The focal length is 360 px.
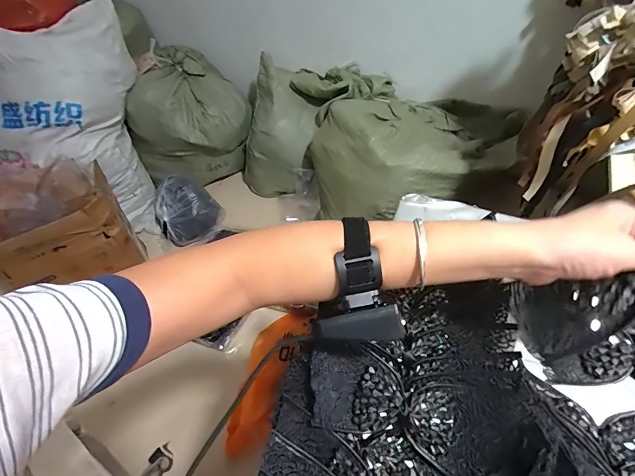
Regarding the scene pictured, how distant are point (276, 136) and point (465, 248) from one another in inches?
50.65

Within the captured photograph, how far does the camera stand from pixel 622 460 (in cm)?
32.2

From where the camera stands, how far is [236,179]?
166.4 cm

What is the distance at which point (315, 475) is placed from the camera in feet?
1.055

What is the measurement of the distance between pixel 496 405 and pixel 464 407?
1.13 inches

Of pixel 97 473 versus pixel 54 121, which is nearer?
pixel 97 473

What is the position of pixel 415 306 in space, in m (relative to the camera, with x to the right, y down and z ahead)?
(0.117, 0.082, 0.427)

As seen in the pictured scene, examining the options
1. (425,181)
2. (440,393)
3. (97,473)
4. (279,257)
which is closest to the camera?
(279,257)

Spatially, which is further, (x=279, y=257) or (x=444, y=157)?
(x=444, y=157)

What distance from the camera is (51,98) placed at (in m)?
1.150

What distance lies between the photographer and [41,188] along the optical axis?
1.073 meters

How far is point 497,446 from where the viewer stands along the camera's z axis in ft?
1.039

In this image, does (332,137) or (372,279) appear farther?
(332,137)

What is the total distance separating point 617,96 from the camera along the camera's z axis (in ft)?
1.855

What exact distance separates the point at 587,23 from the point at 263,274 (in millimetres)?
709

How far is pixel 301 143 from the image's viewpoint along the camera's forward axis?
1.461m

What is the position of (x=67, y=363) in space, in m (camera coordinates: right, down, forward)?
(-0.142, 0.071, 0.202)

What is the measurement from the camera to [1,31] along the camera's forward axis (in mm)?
1037

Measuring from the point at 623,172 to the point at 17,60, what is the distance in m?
1.512

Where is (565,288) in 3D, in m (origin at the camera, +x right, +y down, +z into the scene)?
(0.234, 0.048, 0.337)

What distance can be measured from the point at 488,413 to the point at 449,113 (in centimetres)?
117.2

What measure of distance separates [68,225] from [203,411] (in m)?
0.651

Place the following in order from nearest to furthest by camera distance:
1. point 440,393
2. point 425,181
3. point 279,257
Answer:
point 279,257
point 440,393
point 425,181
